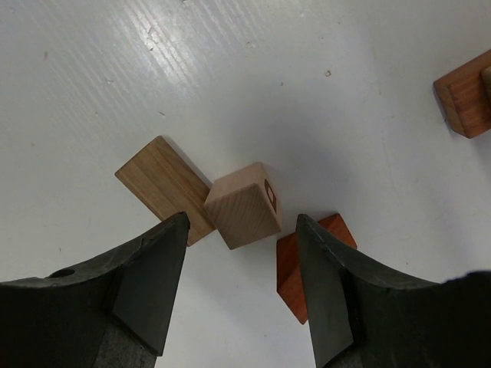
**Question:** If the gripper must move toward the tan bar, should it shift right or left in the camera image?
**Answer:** left

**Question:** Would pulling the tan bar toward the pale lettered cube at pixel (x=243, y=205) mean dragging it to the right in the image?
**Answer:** yes

